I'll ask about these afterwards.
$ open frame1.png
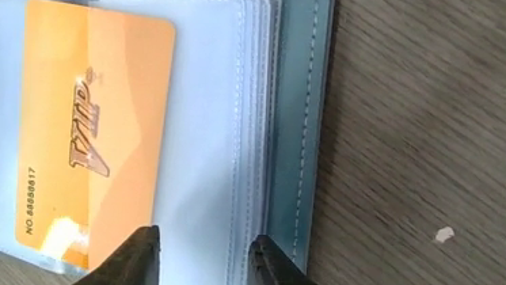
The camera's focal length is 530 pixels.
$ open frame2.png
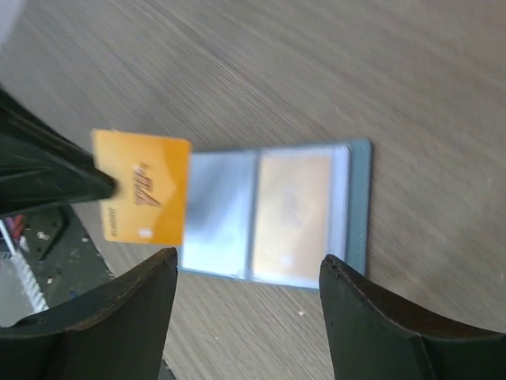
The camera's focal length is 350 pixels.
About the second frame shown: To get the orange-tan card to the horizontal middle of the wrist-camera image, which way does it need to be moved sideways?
right
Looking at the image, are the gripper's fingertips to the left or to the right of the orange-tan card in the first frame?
right
